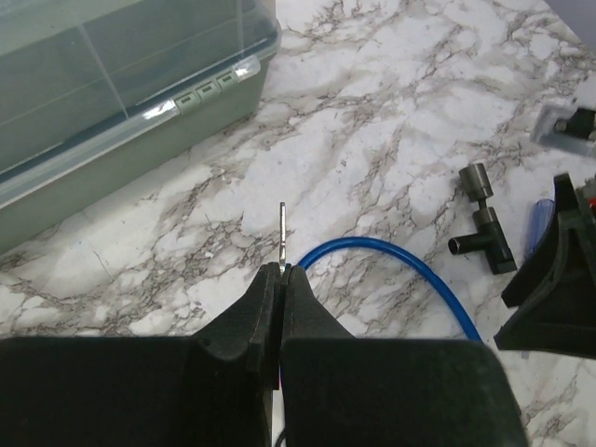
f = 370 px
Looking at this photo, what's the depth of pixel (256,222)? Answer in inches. The camera is separated from pixel (256,222) by 15.4 in.
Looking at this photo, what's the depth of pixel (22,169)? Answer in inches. The camera is separated from pixel (22,169) by 10.1 in.
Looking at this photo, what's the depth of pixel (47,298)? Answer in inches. The camera is separated from pixel (47,298) by 13.3 in.
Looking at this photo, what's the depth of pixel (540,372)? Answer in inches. The camera is separated from pixel (540,372) by 15.3 in.
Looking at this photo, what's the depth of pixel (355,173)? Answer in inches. The camera is separated from pixel (355,173) by 16.8 in.
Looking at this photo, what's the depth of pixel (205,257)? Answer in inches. The camera is separated from pixel (205,257) by 14.6 in.
